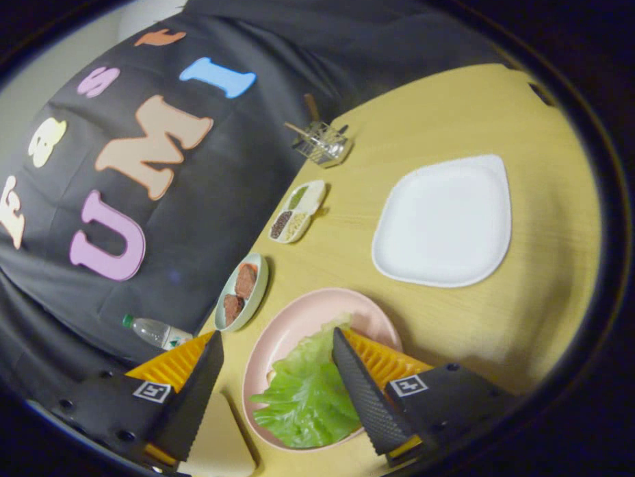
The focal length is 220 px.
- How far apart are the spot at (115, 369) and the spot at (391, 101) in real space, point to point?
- 135.2 centimetres
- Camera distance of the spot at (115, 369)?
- About 44.1 centimetres.
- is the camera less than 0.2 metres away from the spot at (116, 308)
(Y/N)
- N
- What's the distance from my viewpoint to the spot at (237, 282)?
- Close to 48.5 centimetres.
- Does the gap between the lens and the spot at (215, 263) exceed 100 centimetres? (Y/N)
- N
